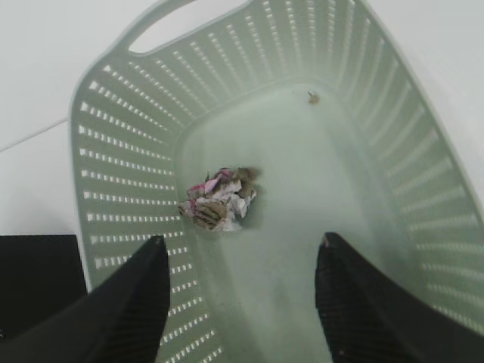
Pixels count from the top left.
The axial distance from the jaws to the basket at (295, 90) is 14.6 cm.
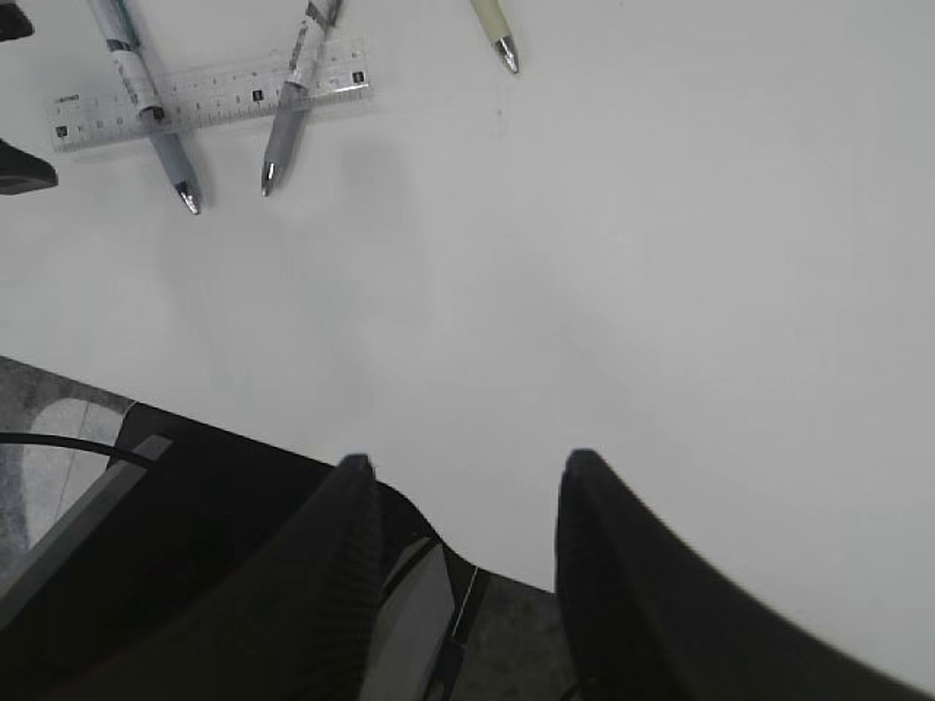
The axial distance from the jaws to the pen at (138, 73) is 27.7 cm.
